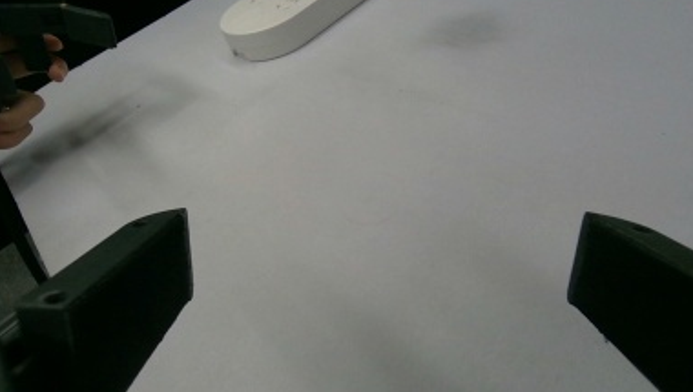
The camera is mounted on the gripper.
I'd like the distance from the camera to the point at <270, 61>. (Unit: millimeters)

It's about 374 millimeters away.

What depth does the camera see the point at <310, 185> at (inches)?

I'd estimate 10.0 inches.

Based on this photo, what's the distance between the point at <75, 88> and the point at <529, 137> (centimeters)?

Approximately 49.2 centimeters.

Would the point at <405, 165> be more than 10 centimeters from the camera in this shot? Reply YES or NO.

YES.

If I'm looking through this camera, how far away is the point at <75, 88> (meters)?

The depth is 0.457 meters.

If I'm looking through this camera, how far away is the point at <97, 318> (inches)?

Roughly 2.5 inches.

